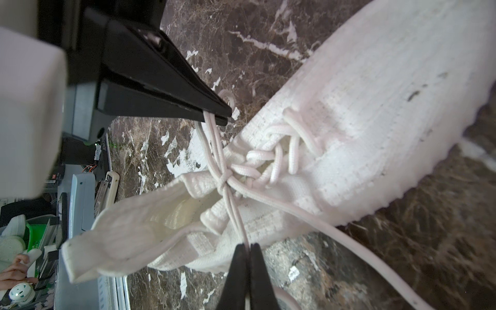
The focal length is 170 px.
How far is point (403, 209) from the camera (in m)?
0.10
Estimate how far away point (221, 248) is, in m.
0.12
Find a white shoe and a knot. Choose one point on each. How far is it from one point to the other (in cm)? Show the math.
White shoe: at (374, 109), depth: about 8.8 cm
Knot: at (228, 173), depth: about 10.5 cm
Difference across the image: about 8.3 cm
Depth difference = 10.5 - 8.8 = 1.7 cm
Straight-line distance = sqrt(difference across the image^2 + depth difference^2) = sqrt(8.3^2 + 1.7^2) = 8.5 cm
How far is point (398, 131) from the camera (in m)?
0.08
